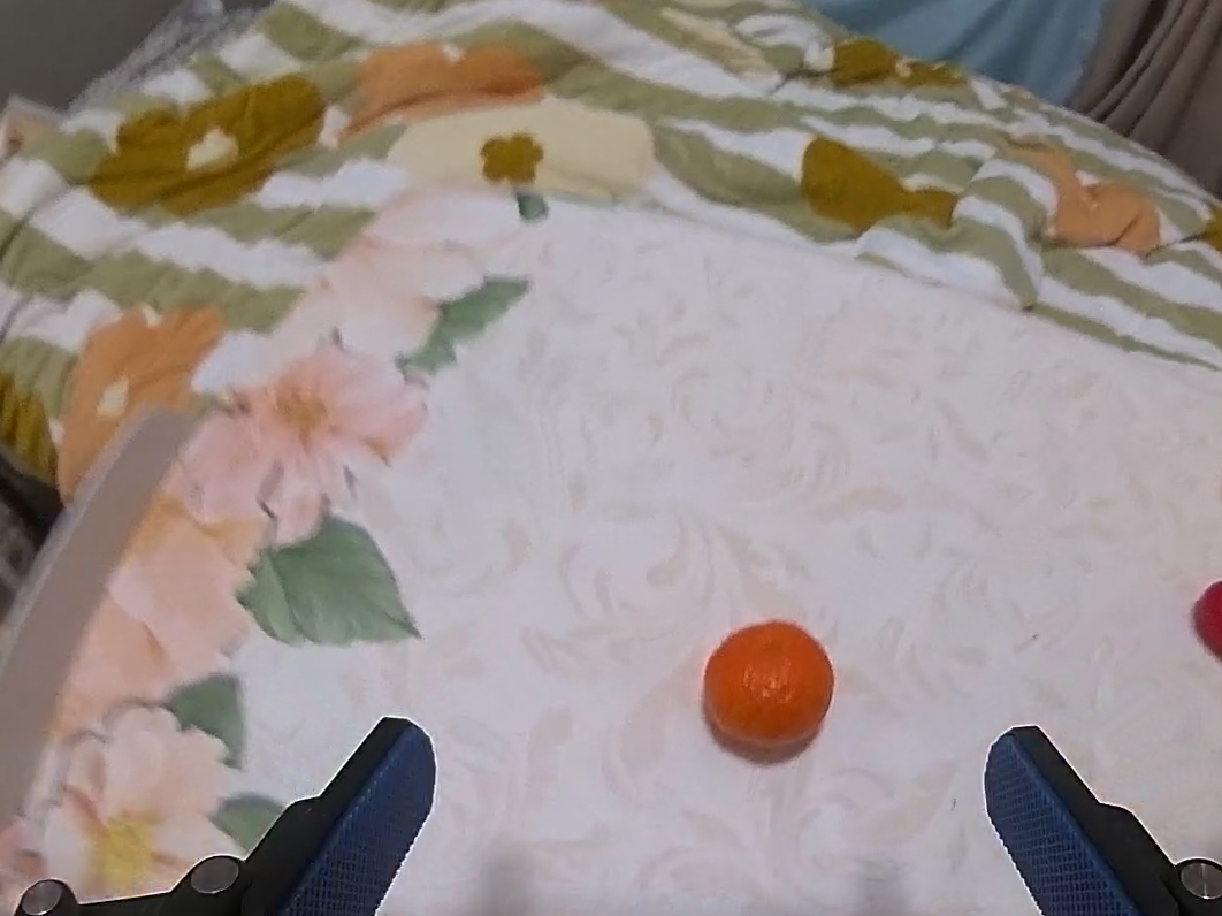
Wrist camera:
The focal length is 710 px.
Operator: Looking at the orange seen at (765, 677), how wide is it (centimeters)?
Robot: Around 4 cm
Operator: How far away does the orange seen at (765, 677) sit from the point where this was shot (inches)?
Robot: Around 7 in
